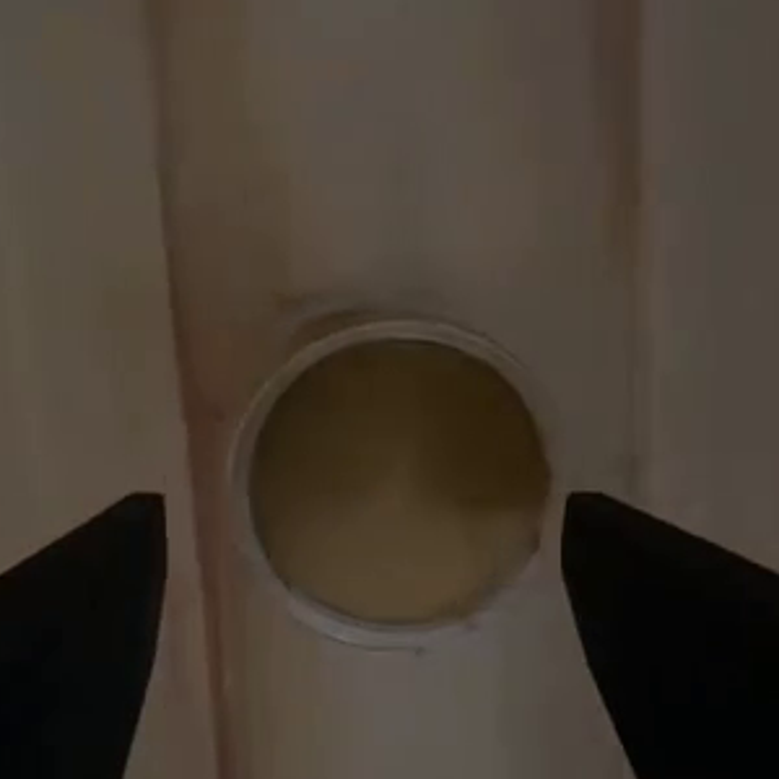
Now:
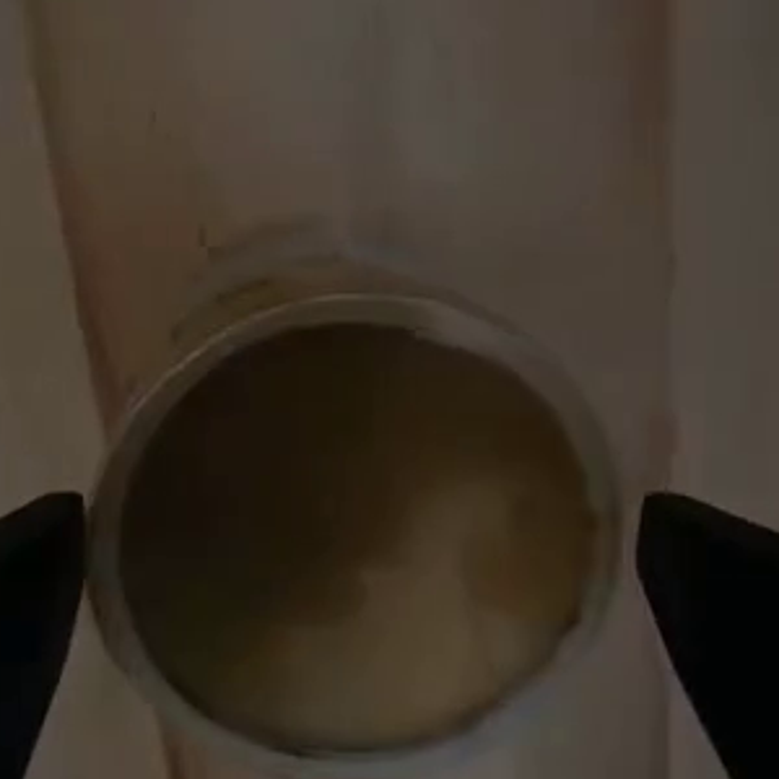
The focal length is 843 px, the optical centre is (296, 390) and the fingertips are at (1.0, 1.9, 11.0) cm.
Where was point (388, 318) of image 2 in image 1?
[424, 336]
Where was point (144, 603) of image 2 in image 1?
[261, 523]
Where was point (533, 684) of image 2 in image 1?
[505, 590]
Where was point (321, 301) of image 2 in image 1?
[376, 327]
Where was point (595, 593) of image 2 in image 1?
[549, 531]
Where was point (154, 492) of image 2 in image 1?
[268, 444]
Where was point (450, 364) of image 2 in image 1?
[461, 366]
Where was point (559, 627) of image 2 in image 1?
[524, 552]
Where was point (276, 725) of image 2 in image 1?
[334, 607]
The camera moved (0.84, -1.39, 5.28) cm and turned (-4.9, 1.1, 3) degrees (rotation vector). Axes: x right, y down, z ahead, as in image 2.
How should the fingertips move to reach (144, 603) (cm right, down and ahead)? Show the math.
Same point in image 1: (261, 523)
Lens distortion: small
With the camera's turn undone = (261, 523) rotated by (4.9, -1.1, -3) degrees = (250, 452)
Shift in y = 452 - 603 = -151 px
Pixels from centre = 452 - 390 = 62 px
Depth = (focal length * move down - pixels from centre * move ahead) / shift = (843 * (-1.39) - 62 * 5.28) / (-151) = (-1171.77 - 327.36) / (-151) = -1499.13 / (-151) = 9.9 cm
Right of the camera = (x - centre x) * depth / focal length = (144 - 296) * 9.9 / 843 = -1.8 cm
Down from the camera = (y - centre y) * depth / focal length = (603 - 390) * 9.9 / 843 = 2.5 cm
Offset = (right, down, depth) - fingertips = (-1.8, 2.5, 9.9) - (1.0, 1.9, 11.0) = (-2.8, 0.6, -1.1) cm
If I closed now, would that point be between the fingertips? maybe
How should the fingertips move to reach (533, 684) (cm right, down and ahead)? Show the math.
Same point in image 1: (505, 590)
Lens distortion: small
With the camera's turn undone = (505, 590) rotated by (4.9, -1.1, -3) degrees = (493, 504)
Shift in y = 504 - 684 = -180 px
Pixels from centre = 504 - 390 = 114 px
Depth = (focal length * move down - pixels from centre * move ahead) / shift = (843 * (-1.39) - 114 * 5.28) / (-180) = (-1171.77 - 601.92) / (-180) = -1773.69 / (-180) = 9.9 cm
Right of the camera = (x - centre x) * depth / focal length = (533 - 296) * 9.9 / 843 = 2.8 cm
Down from the camera = (y - centre y) * depth / focal length = (684 - 390) * 9.9 / 843 = 3.5 cm
Offset = (right, down, depth) - fingertips = (2.8, 3.5, 9.9) - (1.0, 1.9, 11.0) = (1.8, 1.6, -1.1) cm
If I closed now, would that point be between the fingertips? maybe
